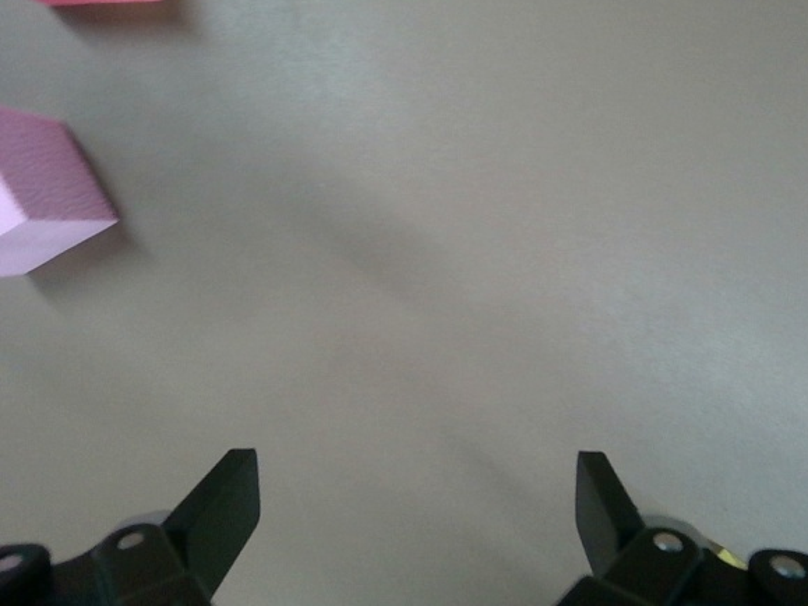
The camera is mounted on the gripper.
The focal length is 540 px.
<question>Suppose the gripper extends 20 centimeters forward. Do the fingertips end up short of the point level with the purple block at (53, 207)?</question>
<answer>No</answer>
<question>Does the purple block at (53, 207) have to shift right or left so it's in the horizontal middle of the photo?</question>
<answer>right</answer>
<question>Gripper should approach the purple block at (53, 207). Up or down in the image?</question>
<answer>up</answer>
